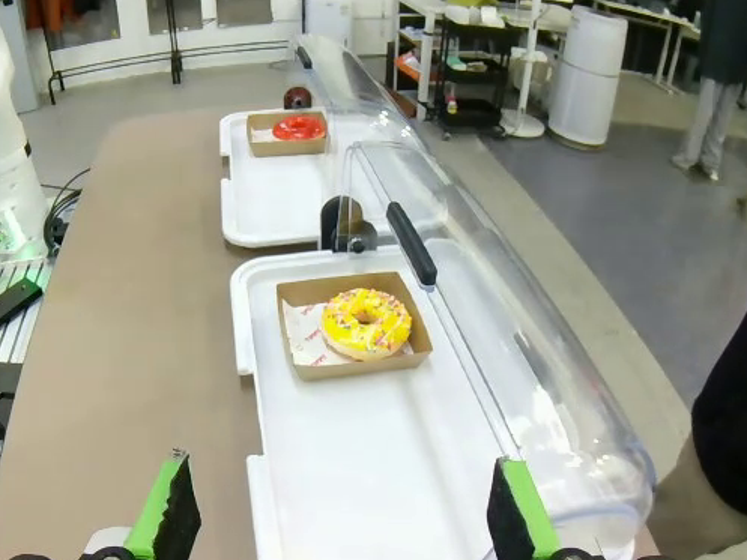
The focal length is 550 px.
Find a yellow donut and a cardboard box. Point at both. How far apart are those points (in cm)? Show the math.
Yellow donut: at (367, 325), depth ≈ 56.9 cm
Cardboard box: at (317, 290), depth ≈ 61.6 cm
Gap across the image ≈ 6.5 cm
Depth gap = 61.6 - 56.9 = 4.7 cm
Straight-line distance = √(gap across the image² + depth gap²) = √(6.5² + 4.7²) = 8.0 cm
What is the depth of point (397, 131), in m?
0.616
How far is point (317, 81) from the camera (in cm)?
69.1
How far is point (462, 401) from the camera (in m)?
0.518
